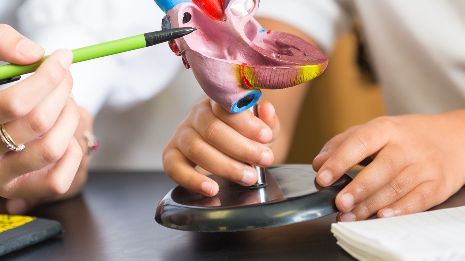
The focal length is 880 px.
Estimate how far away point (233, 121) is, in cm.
51.2
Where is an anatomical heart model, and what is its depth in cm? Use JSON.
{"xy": [216, 18], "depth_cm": 49.4}
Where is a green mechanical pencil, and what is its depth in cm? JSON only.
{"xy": [79, 56], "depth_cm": 45.3}
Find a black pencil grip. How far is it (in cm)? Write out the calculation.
Location: (166, 35)
Edge pixels: (145, 40), (196, 28)
Size in pixels = √((196 - 145)² + (40 - 28)²) = 52 px
True size ≈ 2.7 cm
Depth = focal length · true size / size in pixels = 880 · 2.7 / 52 = 45.7 cm
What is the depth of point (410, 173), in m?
0.499
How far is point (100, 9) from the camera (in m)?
0.741
